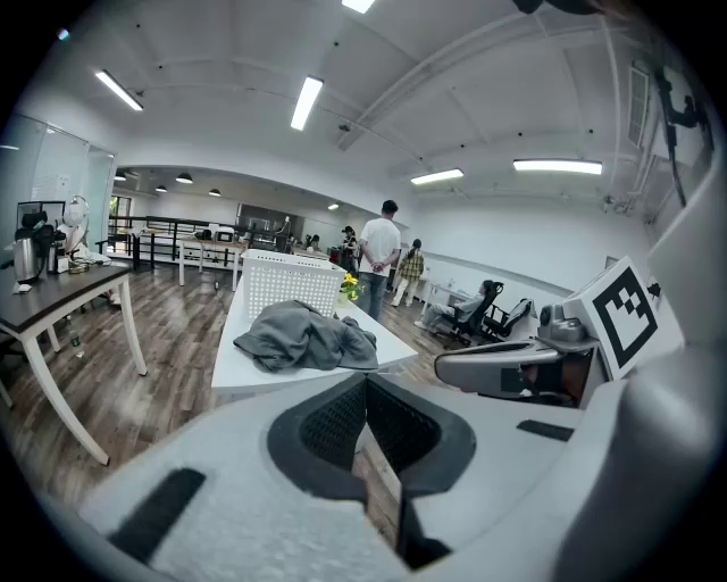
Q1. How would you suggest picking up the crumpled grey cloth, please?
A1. Please pinch a raised fold near the middle and lift it slowly so it doesn't snag on anything nearby.

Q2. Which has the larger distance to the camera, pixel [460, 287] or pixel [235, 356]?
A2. Pixel [460, 287] is deeper.

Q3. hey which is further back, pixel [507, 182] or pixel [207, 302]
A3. Pixel [507, 182] is deeper.

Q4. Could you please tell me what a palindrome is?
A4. A palindrome is a word or phrase that reads the same forwards and backwards, such as "level".

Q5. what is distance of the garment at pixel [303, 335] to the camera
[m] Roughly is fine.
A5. I'd estimate 0.4 meters.

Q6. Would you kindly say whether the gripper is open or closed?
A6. The gripper looks partly open, with its fingertips close together and a gap between the jaws.

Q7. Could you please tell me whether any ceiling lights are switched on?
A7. Yes, several are on.

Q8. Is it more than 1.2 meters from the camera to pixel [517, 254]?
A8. Yes.

